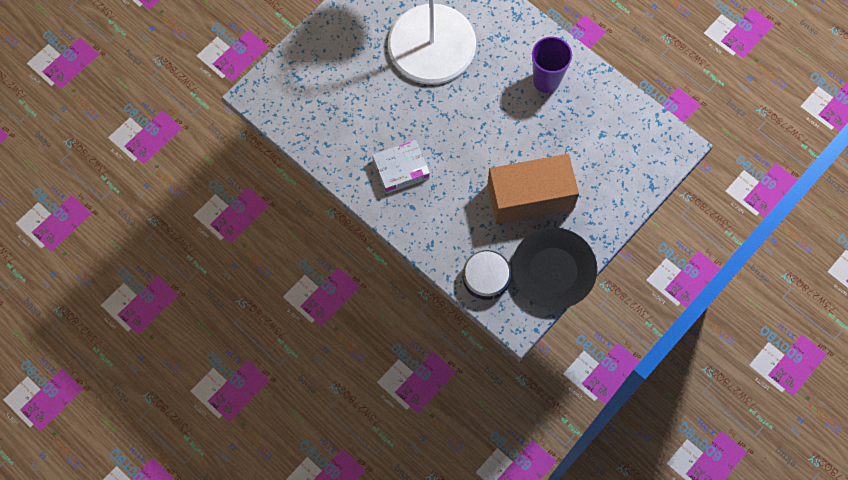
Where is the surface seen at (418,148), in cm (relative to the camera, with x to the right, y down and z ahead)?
(-1.0, -16.7, 211.1)

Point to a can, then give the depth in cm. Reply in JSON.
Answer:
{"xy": [486, 275], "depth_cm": 202.6}

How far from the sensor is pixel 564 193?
6.636 feet

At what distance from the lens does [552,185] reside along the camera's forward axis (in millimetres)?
2028

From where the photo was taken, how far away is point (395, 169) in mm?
2098

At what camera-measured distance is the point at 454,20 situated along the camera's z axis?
7.232 feet

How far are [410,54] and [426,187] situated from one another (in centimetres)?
26.4

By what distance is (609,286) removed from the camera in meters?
2.80

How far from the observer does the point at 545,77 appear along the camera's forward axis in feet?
6.88

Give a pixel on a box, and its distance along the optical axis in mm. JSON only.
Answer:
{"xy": [401, 166], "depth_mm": 2100}

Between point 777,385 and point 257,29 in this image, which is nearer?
point 777,385

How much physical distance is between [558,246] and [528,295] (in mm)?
112

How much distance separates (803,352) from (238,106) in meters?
1.47

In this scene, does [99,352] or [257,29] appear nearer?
[99,352]

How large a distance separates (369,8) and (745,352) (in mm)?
1239

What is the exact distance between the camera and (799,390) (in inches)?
107.02

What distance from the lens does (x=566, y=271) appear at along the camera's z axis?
2059mm

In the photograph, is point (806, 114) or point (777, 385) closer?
point (777, 385)

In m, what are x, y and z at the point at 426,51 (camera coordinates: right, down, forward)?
(0.005, -0.357, 2.184)
